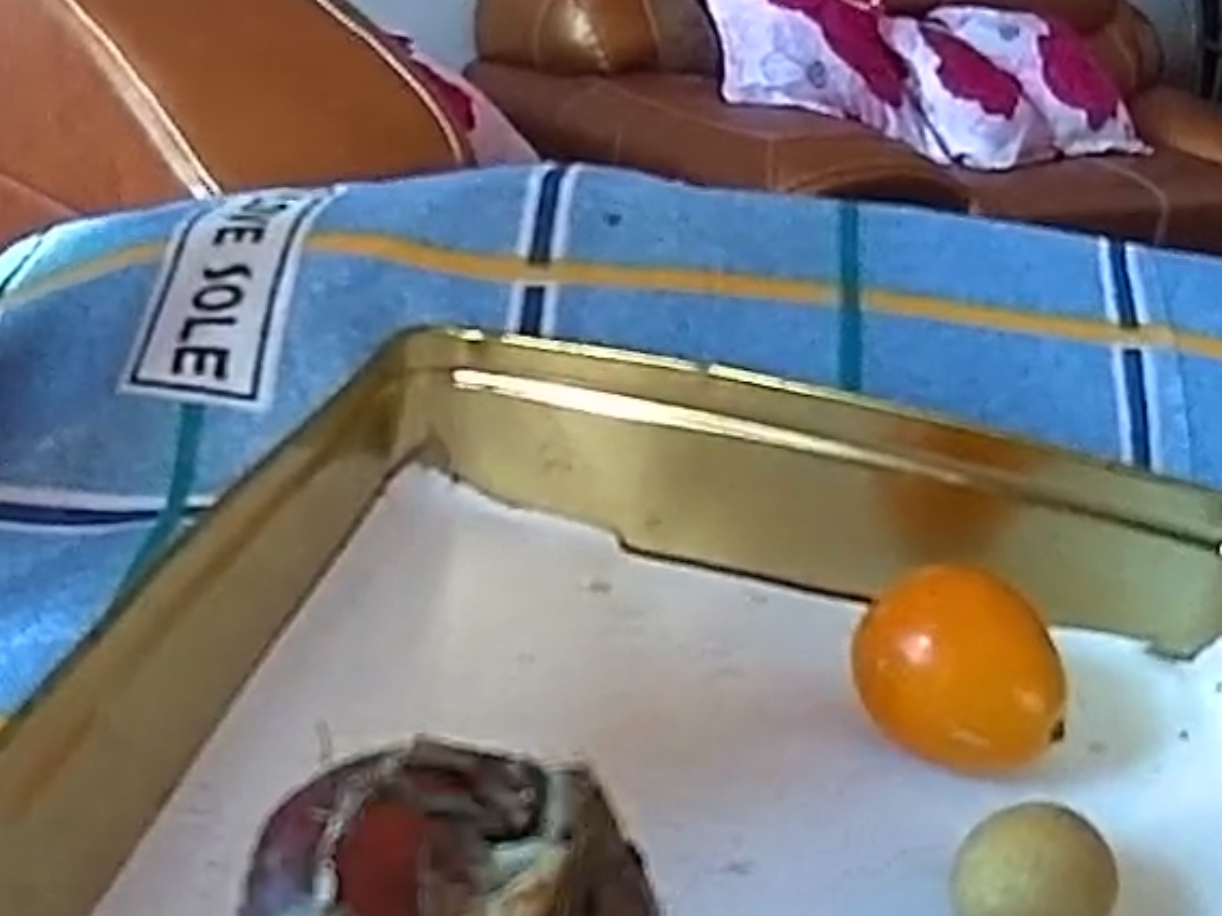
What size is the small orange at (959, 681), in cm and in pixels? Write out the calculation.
Real size ≈ 3.6 cm
Endpoints: (959, 565), (959, 768)
Size in pixels = 768 - 565 = 203 px
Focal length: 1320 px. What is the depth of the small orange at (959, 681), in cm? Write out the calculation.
Distance = focal length * real size / size in pixels = 1320 * 3.6 / 203 = 23.4 cm
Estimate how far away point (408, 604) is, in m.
0.264
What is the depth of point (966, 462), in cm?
25.6
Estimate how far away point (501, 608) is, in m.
0.269
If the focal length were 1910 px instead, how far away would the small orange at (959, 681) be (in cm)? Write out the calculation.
Distance = focal length * real size / size in pixels = 1910 * 3.6 / 203 = 33.9 cm
